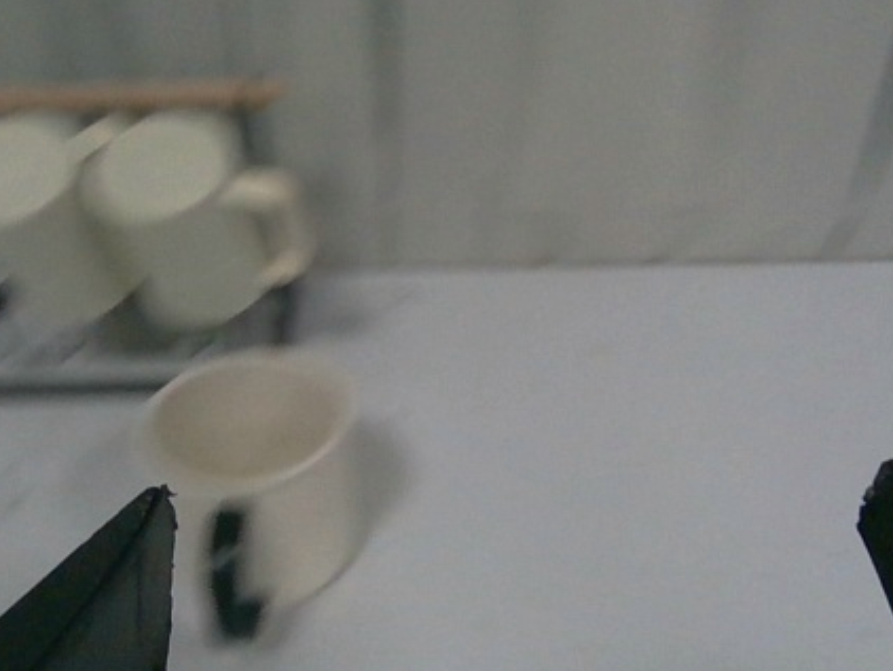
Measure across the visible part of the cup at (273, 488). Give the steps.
Physical span ≈ 12.0 cm
Opposite edges: (216, 360), (319, 588)
Apparent span = √((319 - 216)² + (588 - 360)²) = 250 px
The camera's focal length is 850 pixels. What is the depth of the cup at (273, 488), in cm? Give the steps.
Distance from the camera = focal length × physical span / apparent span = 850 × 12.0 / 250 = 40.8 cm
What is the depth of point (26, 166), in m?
0.43
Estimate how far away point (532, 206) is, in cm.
61.1
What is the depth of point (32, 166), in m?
0.43
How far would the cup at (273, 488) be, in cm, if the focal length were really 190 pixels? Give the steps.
Distance from the camera = focal length × physical span / apparent span = 190 × 12.0 / 250 = 9.1 cm
